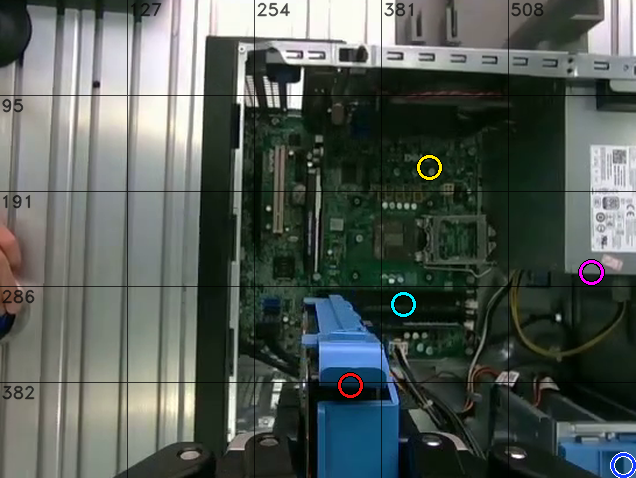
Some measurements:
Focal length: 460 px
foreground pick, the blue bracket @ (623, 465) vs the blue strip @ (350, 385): blue strip
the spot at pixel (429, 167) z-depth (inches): 19
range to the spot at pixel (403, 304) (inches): 18
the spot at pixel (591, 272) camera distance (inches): 13
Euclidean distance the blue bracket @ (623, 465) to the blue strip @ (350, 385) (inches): 12
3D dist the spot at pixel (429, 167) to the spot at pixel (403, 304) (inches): 6
